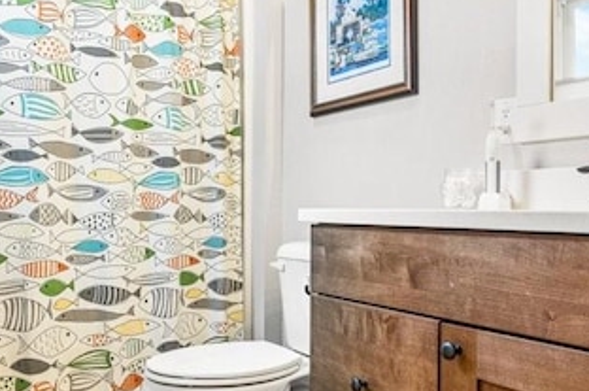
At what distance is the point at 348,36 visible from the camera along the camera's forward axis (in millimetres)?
1958

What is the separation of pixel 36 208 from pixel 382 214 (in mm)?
1350

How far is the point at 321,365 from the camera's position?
50.3 inches

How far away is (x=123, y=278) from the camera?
215 cm

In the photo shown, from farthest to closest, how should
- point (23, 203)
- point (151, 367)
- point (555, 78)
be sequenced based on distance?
point (23, 203), point (151, 367), point (555, 78)

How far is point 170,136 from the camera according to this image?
225 centimetres

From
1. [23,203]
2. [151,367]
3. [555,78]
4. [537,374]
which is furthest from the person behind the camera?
[23,203]

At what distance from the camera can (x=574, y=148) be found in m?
1.29

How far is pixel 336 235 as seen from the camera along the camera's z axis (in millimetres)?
1259

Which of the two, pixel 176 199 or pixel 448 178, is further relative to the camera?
pixel 176 199

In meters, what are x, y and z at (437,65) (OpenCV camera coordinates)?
(0.39, -0.36, 1.65)

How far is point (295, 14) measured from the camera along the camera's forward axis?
2.25 metres

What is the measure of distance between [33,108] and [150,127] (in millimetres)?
401

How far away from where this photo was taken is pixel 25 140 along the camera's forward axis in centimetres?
199

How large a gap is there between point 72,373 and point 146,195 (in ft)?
2.19

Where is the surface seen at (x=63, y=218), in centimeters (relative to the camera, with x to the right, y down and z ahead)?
(-79, 8, 204)

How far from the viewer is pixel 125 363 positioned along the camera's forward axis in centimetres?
215

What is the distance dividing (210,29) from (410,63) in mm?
961

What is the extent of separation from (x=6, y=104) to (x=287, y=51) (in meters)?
1.01

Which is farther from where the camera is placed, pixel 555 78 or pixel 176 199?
pixel 176 199

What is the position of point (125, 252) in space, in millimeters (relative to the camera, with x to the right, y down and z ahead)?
(-610, 206, 2150)

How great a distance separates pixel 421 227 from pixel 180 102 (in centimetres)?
146
